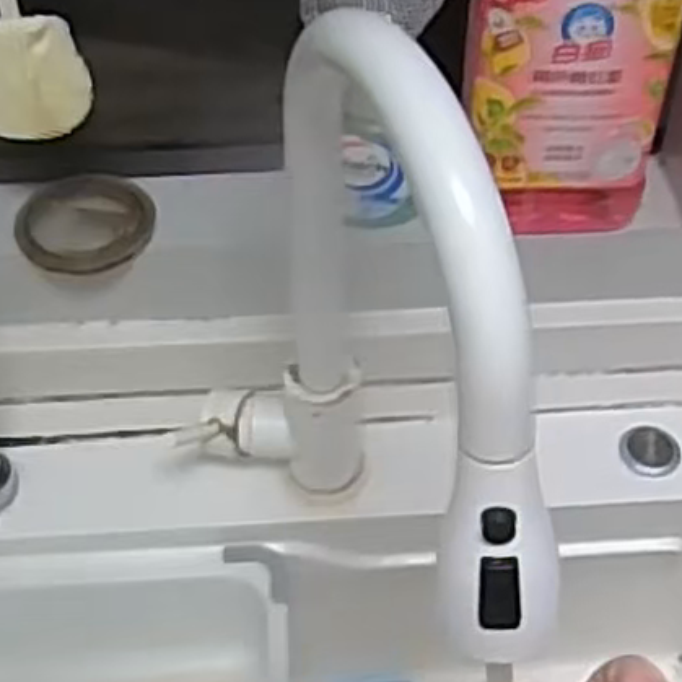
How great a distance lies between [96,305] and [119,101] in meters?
0.133

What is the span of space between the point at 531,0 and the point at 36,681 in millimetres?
529

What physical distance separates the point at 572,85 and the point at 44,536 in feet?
1.434

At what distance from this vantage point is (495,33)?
58.8 centimetres

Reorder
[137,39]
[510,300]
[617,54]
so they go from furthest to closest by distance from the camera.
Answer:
[137,39] > [617,54] > [510,300]

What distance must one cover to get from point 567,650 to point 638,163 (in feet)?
1.388

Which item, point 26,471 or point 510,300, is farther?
point 26,471

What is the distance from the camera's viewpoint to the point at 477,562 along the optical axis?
0.412 m

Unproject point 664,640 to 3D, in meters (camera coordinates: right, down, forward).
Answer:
(0.250, 0.230, 0.864)

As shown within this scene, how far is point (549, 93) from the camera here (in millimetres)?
611

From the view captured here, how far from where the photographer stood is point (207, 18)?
714 millimetres

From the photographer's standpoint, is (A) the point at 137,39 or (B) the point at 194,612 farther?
(B) the point at 194,612

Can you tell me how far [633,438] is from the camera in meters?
0.729

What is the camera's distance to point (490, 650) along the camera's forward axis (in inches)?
16.82

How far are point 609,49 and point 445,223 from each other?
0.906ft

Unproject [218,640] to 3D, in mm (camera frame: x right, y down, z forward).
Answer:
(-87, 213, 809)

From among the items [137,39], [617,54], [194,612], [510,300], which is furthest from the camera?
[194,612]

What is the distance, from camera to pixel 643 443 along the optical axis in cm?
72.6

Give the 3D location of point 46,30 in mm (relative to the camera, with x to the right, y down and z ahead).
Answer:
(-157, -166, 593)

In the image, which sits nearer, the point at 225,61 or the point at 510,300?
the point at 510,300

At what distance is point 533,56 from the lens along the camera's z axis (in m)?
0.596

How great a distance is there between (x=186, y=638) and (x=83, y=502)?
133 millimetres

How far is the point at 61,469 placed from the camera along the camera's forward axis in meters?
0.736
